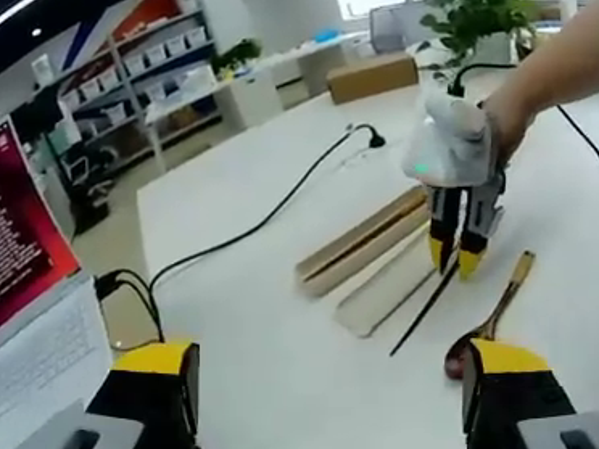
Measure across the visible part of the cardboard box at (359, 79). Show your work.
Actual size ≈ 29.2 cm
Opposite edges: (328, 88), (414, 65)
Size in the image = √((414 − 328)² + (88 − 65)²) = 89 px
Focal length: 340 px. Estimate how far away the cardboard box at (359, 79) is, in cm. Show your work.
Depth = focal length × actual size ÷ size in the image = 340 × 29.2 ÷ 89 = 111.6 cm
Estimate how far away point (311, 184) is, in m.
0.666
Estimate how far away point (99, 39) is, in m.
4.071
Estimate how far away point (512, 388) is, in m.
0.074
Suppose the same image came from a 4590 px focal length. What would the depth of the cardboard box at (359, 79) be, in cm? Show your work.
Depth = focal length × actual size ÷ size in the image = 4590 × 29.2 ÷ 89 = 1505.9 cm
